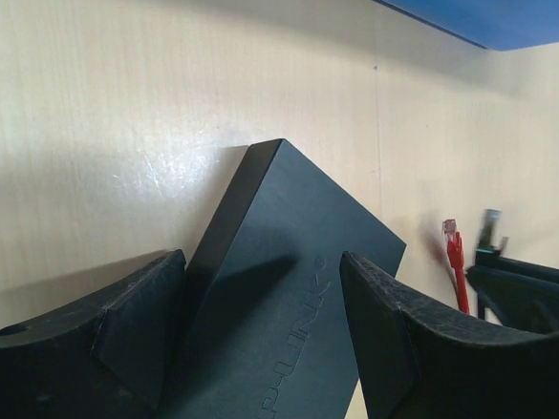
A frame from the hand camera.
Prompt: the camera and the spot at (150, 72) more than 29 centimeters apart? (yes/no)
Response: no

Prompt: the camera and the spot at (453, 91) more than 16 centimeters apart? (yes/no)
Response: yes

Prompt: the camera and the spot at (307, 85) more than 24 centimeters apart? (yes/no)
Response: no

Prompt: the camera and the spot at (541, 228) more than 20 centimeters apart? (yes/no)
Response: yes

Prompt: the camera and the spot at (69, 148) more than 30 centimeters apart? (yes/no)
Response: no

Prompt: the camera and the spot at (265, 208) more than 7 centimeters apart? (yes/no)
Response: yes

